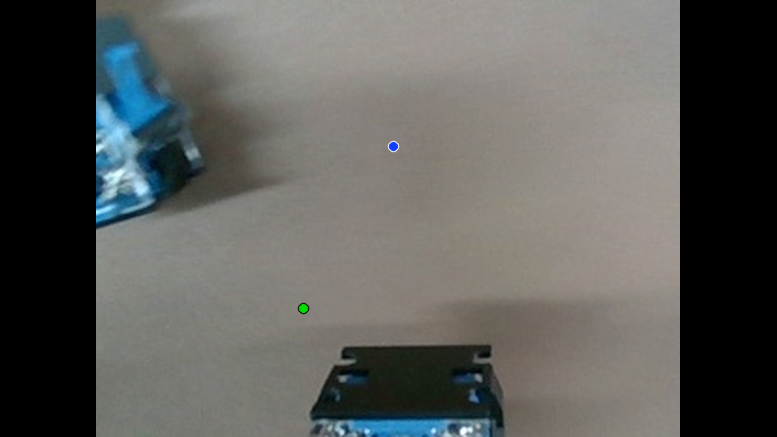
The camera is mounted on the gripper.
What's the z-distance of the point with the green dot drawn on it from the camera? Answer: 18.5 cm.
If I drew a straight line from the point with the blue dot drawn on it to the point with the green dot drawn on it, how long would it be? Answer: 4.8 cm.
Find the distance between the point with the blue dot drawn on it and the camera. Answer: 17.0 cm.
